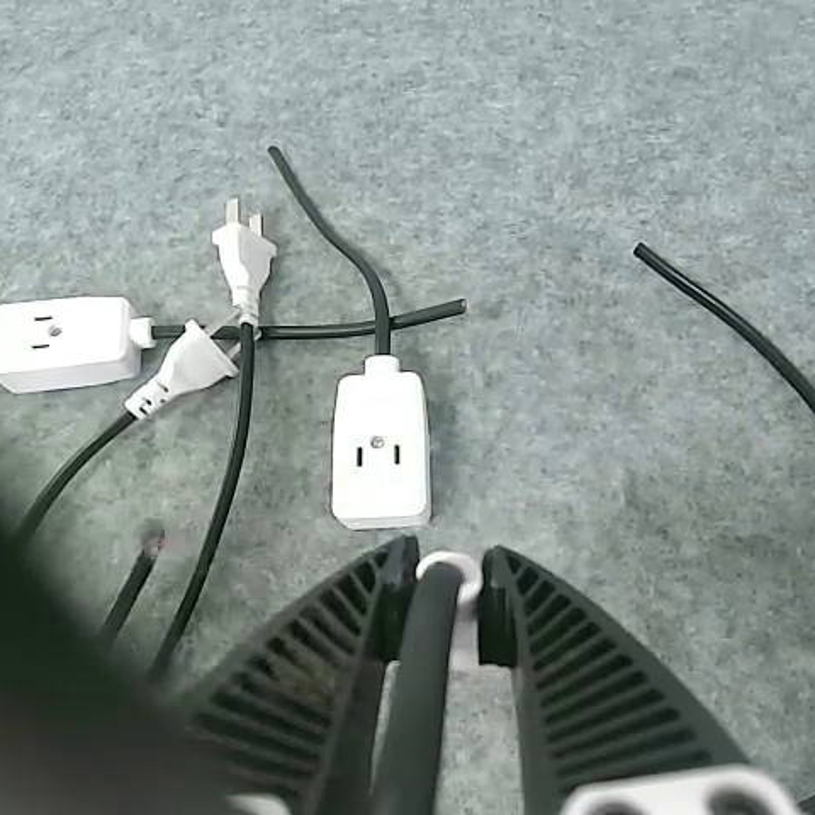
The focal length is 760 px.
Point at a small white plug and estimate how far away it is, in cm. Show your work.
Position in the image: (248, 253)
Edge pixels: (223, 269), (275, 252)
Size in the image = sqrt((275 - 223)^2 + (269 - 252)^2) = 55 px
Actual size ≈ 2.2 cm
Depth = focal length * actual size / size in the image = 760 * 2.2 / 55 = 30.4 cm
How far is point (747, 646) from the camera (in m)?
0.225
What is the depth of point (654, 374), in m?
0.263
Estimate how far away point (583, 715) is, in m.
0.088
